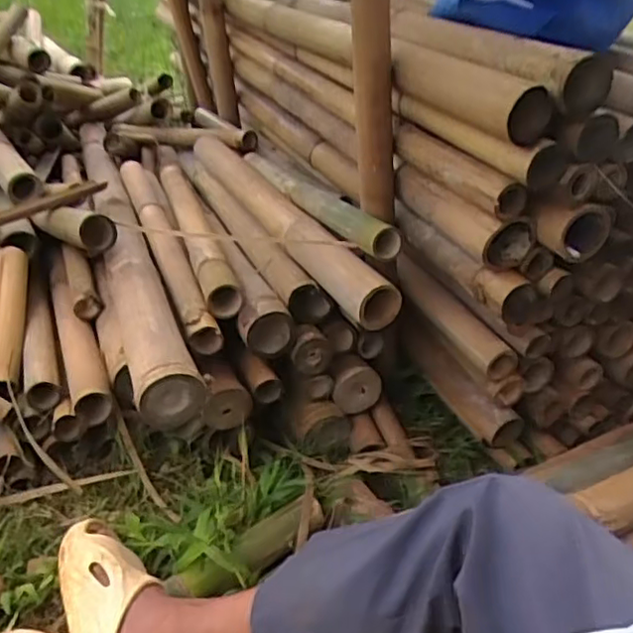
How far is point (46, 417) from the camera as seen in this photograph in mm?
915

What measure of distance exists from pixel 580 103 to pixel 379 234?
29.8 cm

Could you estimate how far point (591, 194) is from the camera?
77.5 cm

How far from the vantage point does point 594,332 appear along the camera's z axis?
981 mm

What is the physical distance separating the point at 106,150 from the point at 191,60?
2.415 ft

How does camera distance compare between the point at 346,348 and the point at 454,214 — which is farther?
the point at 346,348

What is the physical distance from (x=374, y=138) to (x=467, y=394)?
418 mm

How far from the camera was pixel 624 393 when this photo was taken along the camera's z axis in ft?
3.515

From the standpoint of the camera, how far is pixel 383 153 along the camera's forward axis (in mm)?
980

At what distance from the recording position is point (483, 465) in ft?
3.326

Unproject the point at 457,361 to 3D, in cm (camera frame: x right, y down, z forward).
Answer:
(22.0, 7.0, 99.0)

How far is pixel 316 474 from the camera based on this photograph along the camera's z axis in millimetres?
969

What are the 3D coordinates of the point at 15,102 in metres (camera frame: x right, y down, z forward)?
(-0.685, -0.486, 1.442)

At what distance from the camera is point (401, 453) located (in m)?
0.980

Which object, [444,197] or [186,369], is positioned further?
[444,197]

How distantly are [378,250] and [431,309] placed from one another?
0.552 feet

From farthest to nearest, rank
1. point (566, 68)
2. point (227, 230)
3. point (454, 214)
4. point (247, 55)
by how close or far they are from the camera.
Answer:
point (247, 55) > point (227, 230) > point (454, 214) > point (566, 68)

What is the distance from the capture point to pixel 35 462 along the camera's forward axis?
89.4 centimetres

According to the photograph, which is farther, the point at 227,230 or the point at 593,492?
the point at 227,230

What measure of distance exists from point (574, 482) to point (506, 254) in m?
0.319

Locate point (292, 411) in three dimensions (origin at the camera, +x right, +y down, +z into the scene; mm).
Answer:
(-39, 153, 1026)

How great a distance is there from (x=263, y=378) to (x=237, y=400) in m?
0.057

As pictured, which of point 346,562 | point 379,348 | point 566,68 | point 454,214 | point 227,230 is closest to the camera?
point 346,562
